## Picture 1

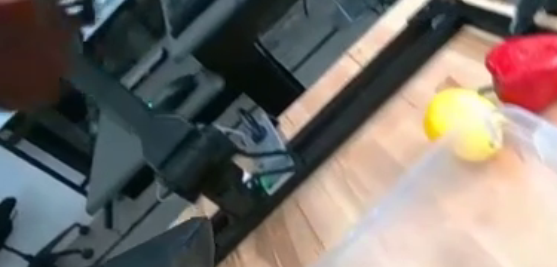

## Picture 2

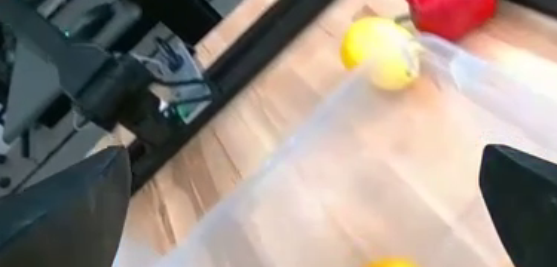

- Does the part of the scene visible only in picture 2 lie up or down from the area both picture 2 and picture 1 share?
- down
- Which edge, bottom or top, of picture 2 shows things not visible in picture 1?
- bottom
